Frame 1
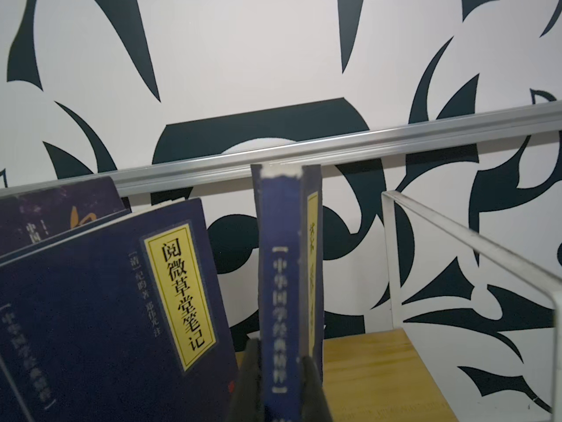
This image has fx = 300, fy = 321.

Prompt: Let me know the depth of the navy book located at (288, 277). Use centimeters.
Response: 6.8

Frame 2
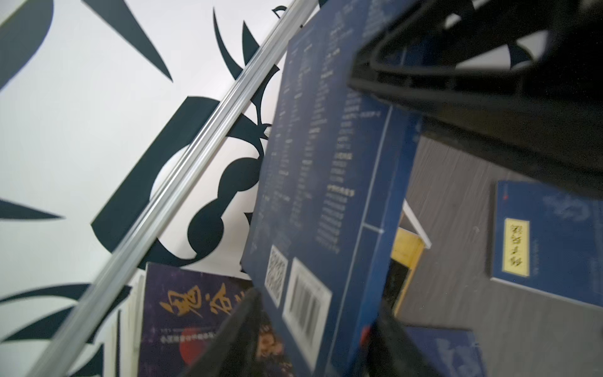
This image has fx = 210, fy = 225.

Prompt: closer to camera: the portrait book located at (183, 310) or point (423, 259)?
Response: portrait book located at (183, 310)

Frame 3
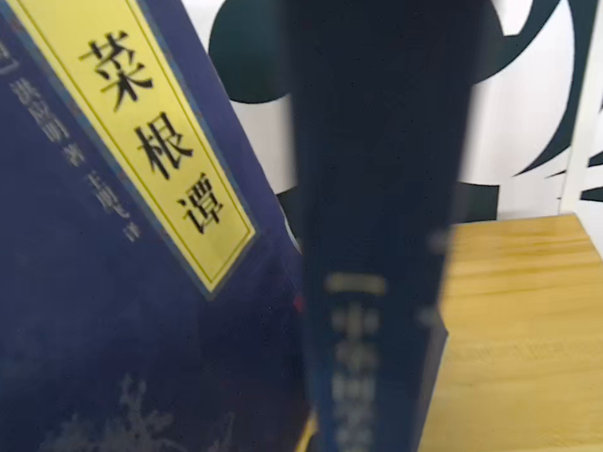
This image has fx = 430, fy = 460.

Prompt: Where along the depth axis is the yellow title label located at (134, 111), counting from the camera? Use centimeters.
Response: 13.0

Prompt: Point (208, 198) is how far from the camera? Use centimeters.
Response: 15.0

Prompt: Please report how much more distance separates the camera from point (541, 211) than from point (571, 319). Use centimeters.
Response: 16.0

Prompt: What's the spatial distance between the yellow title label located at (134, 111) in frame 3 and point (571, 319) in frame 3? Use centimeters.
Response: 21.0

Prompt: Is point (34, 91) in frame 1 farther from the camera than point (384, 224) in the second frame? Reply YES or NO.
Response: YES

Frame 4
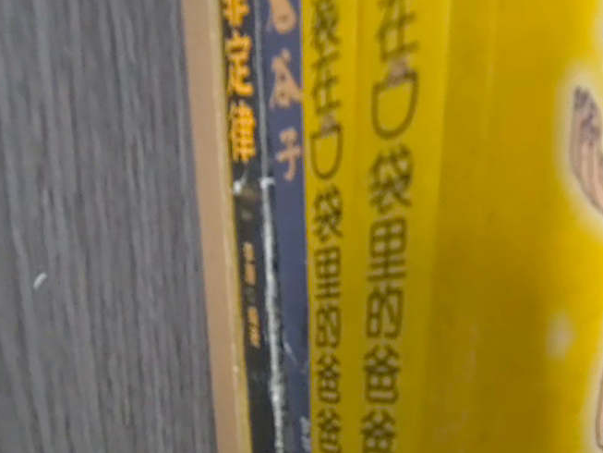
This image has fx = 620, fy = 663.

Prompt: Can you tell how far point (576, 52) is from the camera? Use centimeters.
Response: 7.4

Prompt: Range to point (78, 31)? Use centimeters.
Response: 14.2

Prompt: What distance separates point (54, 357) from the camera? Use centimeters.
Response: 14.3

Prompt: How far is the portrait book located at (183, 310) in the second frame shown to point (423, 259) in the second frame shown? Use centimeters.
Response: 44.6

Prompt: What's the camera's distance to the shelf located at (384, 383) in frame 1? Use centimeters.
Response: 26.8

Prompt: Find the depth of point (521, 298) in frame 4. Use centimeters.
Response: 7.4

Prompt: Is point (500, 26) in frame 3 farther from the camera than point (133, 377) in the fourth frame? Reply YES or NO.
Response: YES

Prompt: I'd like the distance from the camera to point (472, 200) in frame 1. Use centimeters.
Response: 38.5

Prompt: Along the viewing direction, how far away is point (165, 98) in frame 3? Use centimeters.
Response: 13.7

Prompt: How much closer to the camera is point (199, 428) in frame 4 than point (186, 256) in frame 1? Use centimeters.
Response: 5.3

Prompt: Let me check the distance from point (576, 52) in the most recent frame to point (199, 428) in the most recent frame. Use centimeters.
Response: 12.4

